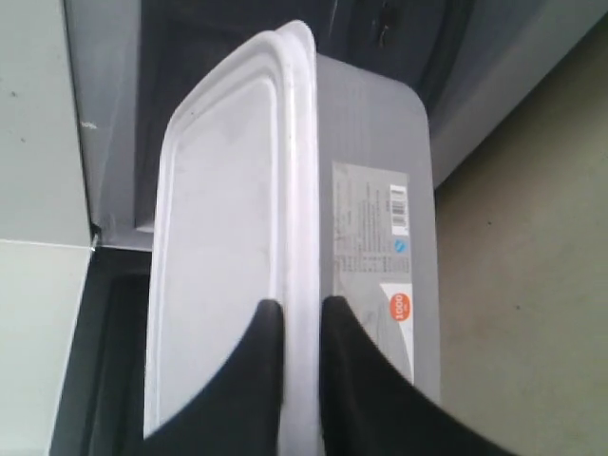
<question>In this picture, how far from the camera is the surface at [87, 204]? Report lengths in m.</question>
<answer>about 0.335m</answer>
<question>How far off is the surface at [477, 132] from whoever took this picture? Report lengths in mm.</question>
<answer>about 303mm</answer>
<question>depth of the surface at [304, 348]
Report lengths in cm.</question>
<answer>about 10.7cm</answer>
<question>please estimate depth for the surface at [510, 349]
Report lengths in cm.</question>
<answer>about 27.9cm</answer>
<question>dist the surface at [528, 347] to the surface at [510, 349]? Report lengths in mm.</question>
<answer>about 14mm</answer>
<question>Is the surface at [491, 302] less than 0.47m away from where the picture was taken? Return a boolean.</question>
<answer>true</answer>
